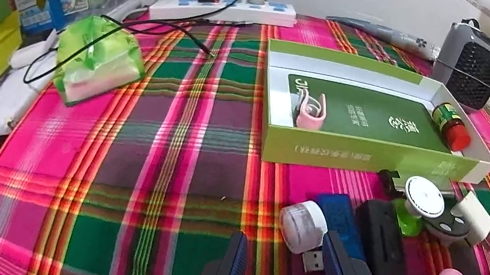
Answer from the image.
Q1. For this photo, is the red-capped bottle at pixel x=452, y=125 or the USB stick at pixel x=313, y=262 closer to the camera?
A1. The USB stick

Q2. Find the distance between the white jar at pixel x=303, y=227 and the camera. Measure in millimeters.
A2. 131 millimeters

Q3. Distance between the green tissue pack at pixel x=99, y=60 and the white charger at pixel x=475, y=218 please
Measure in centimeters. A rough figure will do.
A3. 36 centimeters

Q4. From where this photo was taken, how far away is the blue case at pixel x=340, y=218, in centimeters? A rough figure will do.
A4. 15 centimeters

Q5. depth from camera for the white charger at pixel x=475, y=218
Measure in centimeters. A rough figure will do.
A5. 17 centimeters

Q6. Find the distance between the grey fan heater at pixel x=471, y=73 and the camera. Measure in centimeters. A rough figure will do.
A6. 27 centimeters

